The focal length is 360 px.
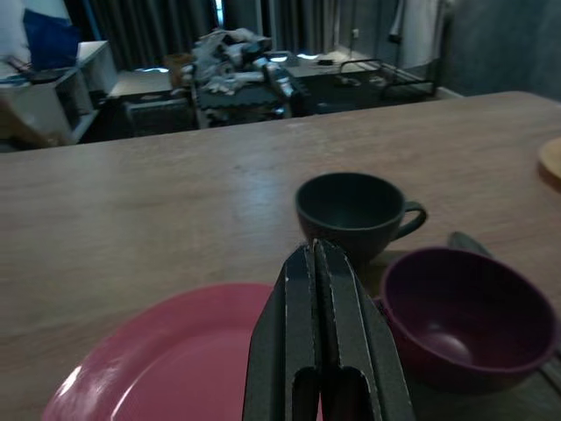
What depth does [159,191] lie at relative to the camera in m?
0.474

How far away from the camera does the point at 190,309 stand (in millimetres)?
278

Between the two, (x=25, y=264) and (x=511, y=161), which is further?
(x=511, y=161)

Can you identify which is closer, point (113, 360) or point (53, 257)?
point (113, 360)

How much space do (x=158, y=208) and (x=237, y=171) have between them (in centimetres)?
12.4

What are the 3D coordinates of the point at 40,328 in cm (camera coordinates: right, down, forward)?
(-19.9, 9.6, 29.4)

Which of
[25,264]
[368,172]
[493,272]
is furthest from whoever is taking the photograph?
[368,172]

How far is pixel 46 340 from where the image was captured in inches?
11.16

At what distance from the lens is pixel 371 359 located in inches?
2.62

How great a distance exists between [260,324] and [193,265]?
0.286 m

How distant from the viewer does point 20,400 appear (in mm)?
246

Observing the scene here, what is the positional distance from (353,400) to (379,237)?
0.227 metres

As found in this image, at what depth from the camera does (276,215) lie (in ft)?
1.349

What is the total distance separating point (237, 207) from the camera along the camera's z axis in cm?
43.0

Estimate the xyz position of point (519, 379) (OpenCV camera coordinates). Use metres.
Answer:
(0.122, 0.087, 0.188)

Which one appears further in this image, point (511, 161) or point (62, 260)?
point (511, 161)

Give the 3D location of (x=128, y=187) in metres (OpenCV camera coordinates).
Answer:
(-0.211, -0.033, 0.488)

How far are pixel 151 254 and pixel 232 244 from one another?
0.272ft

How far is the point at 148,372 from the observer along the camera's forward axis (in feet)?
0.793

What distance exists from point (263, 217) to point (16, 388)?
10.05 inches

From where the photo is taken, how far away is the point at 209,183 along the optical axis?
1.585ft

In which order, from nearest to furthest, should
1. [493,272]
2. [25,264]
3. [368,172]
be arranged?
[493,272], [25,264], [368,172]

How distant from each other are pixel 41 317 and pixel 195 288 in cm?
12.9
